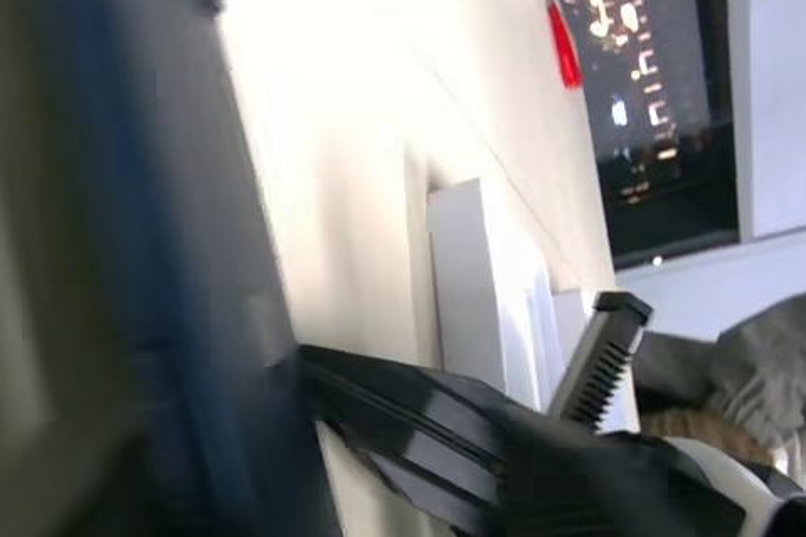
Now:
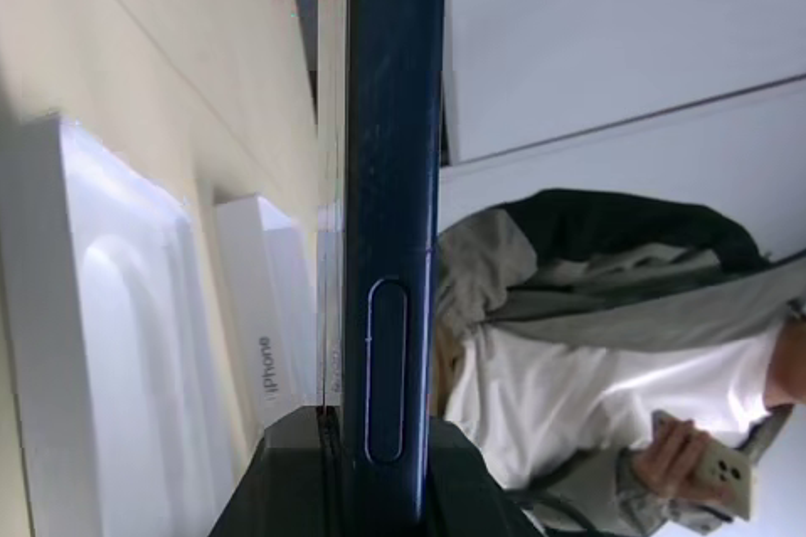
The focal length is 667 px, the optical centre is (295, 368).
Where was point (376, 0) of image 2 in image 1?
moved
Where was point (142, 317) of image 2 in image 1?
hidden
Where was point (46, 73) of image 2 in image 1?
[427, 171]
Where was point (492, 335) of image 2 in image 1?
out of view
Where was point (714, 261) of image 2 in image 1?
out of view
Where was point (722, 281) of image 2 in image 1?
out of view
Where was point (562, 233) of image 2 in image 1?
out of view
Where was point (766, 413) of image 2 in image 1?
out of view
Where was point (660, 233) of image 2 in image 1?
out of view
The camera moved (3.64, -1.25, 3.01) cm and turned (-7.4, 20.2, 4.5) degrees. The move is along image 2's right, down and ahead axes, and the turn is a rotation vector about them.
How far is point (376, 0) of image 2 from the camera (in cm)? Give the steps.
Same point in image 1: it moved, so can't triangulate
Depth ≈ 6.3 cm
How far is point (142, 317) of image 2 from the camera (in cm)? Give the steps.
Same point in image 1: hidden, so can't triangulate
Depth ≈ 24.9 cm
